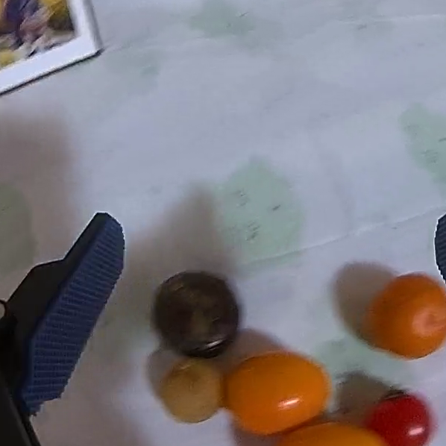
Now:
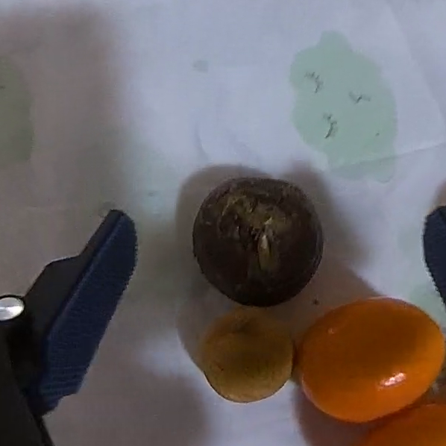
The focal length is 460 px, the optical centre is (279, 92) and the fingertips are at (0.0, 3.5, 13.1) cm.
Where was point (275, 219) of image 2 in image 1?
[208, 297]
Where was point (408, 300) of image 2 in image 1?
[309, 353]
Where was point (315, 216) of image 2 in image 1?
[238, 297]
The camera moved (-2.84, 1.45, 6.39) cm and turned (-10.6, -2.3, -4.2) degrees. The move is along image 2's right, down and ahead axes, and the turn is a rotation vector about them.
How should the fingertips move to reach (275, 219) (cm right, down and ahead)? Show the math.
Match in image 1: (208, 297)
Lens distortion: too large to triangulate
Estimated depth ~ 13.1 cm
Right of the camera = (x - centre x) * depth / focal length = (275 - 279) * 13.1 / 460 = -0.1 cm
Down from the camera = (y - centre y) * depth / focal length = (219 - 92) * 13.1 / 460 = 3.6 cm
From the fingertips = (right, down, depth) - fingertips = (-0.1, 3.6, 13.1) - (0.0, 3.5, 13.1) = (-0.1, 0.1, 0.0) cm
Between the fingers? yes
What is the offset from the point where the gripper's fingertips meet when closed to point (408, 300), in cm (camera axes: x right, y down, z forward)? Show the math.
Match in image 1: (309, 353)
Lens distortion: too large to triangulate
Estimated depth ~ 14.0 cm
Right of the camera ~ 4.4 cm
Down from the camera ~ 7.1 cm
From the fingertips = (right, down, depth) - fingertips = (4.4, 7.1, 14.0) - (0.0, 3.5, 13.1) = (4.4, 3.6, 0.9) cm
Between the fingers? no
